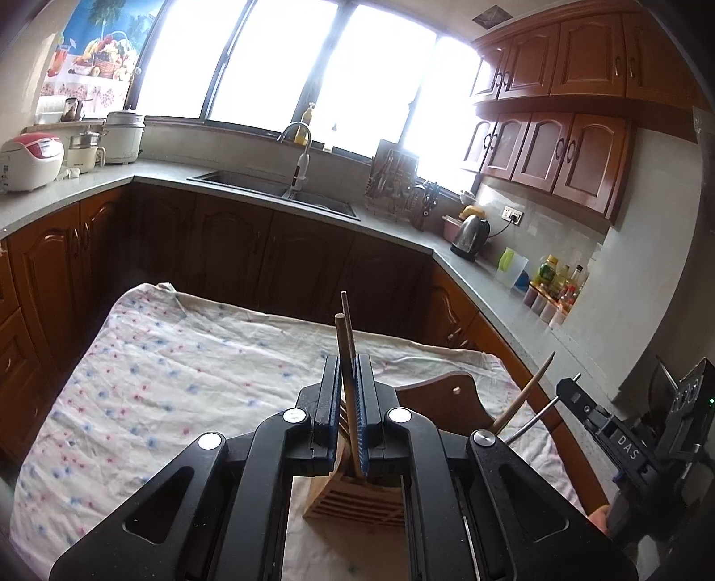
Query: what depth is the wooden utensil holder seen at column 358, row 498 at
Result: 16.8 cm
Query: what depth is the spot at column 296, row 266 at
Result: 119.6 cm
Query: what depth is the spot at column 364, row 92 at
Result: 146.4 cm
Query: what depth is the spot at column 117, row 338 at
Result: 30.0 cm
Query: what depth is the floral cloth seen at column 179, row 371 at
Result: 30.8 cm
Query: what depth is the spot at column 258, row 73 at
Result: 133.1 cm
